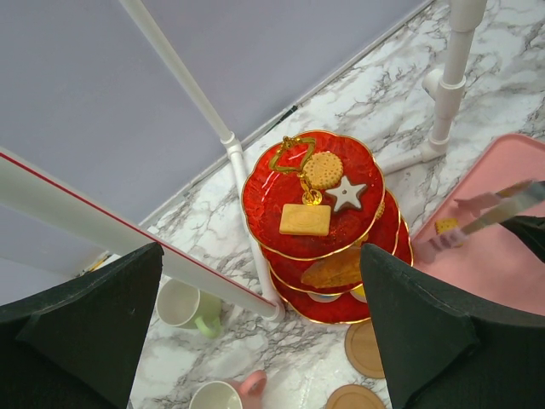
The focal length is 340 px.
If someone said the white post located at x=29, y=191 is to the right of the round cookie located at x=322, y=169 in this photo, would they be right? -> No.
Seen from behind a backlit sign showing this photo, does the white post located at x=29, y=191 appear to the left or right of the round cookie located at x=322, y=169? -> Right.
